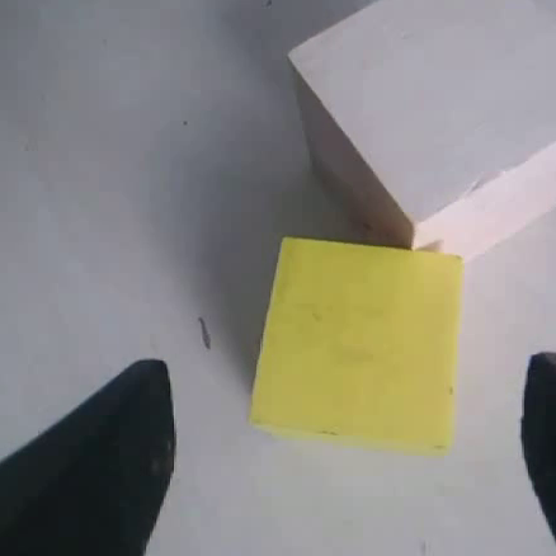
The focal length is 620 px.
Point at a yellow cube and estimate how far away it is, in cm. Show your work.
Pixel: (358, 359)
Opposite edges: (349, 442), (372, 247)
Apparent size = √((372 − 349)² + (442 − 247)²) = 196 px
Physical size ≈ 6.0 cm
Distance = focal length × physical size / apparent size = 620 × 6.0 / 196 = 19.0 cm
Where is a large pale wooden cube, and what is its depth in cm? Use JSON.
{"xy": [457, 113], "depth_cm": 19.6}
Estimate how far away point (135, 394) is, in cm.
10.1
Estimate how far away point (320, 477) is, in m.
0.235
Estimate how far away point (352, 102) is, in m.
0.201
